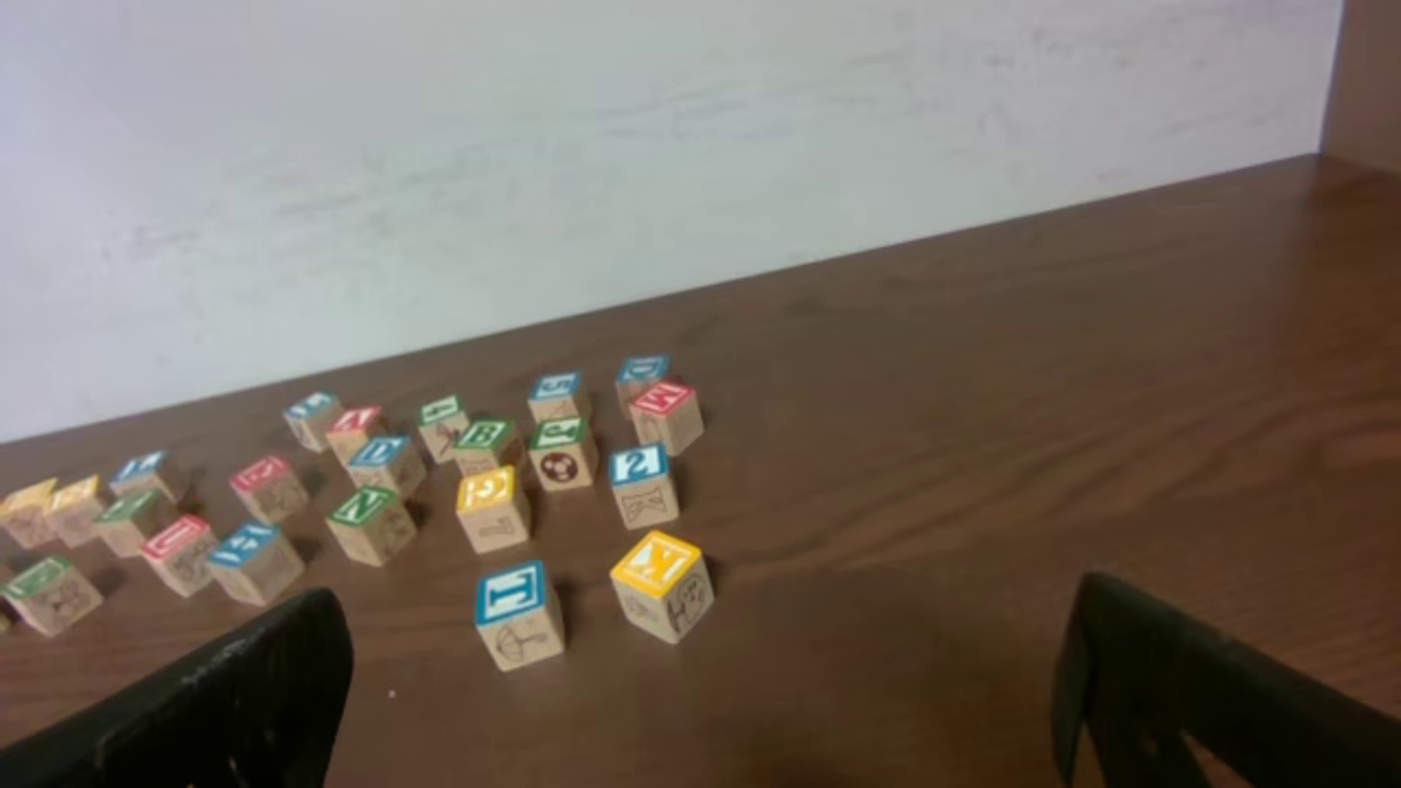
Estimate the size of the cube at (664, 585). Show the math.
Real span ≈ 4.3 cm
Edge pixels: (630, 620), (699, 551)
Span in the image = √((699 - 630)² + (620 - 551)²) = 98 px
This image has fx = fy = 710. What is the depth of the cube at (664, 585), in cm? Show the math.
Depth = focal length × real span / span in the image = 710 × 4.3 / 98 = 31.2 cm
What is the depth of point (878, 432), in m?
0.395
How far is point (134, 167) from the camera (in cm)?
54.2
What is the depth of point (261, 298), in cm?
59.9
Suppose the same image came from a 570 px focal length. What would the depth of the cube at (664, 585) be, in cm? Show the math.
Depth = focal length × real span / span in the image = 570 × 4.3 / 98 = 25.0 cm
